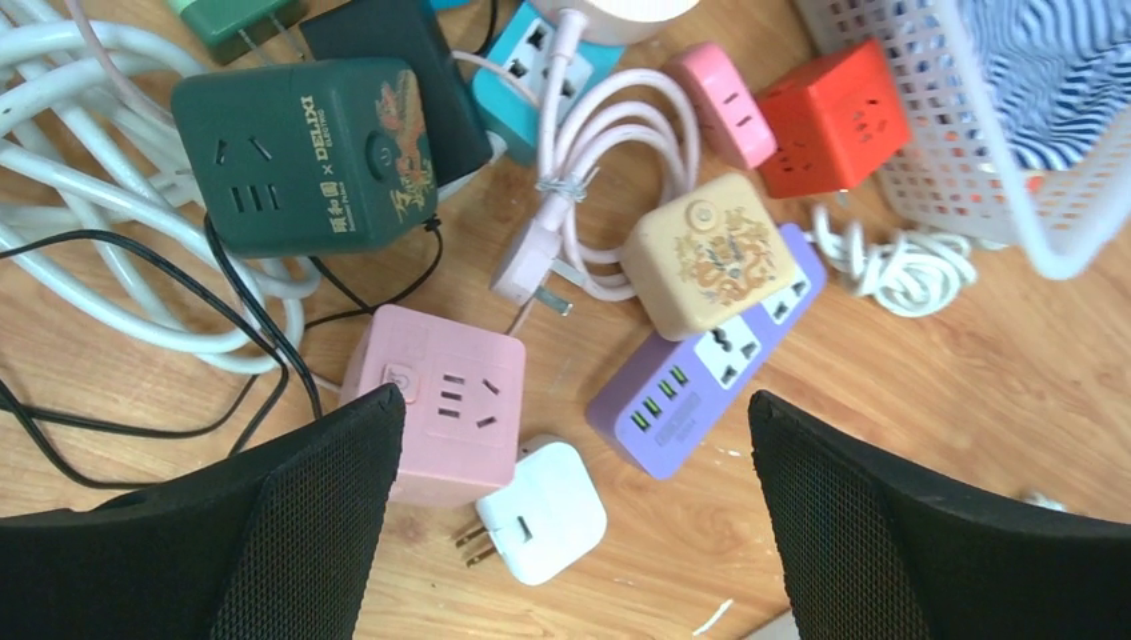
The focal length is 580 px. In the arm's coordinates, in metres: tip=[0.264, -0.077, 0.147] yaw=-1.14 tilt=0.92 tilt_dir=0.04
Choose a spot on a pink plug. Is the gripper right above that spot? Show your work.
Pink plug: pixel (732, 123)
Where the gripper would land: (491, 367)
Error right in the picture: about 0.121 m
Error up in the picture: about 0.110 m
Picture right, in the arm's axes = (cos(yaw), sin(yaw)) = (cos(-1.14), sin(-1.14)) = (0.418, -0.909)
Picture up, in the arm's axes = (-sin(yaw), cos(yaw)) = (0.909, 0.418)
Move = error right * picture right + error up * picture up = 0.121 * (0.418, -0.909) + 0.110 * (0.909, 0.418) = (0.151, -0.064) m
Goal = tip + move = (0.264, -0.077) + (0.151, -0.064) = (0.415, -0.141) m
Length of the move = sqrt(0.151^2 + (-0.064)^2) = 0.164 m
Lined up (within 0.02 m)? 0.164 >= 0.02, so no
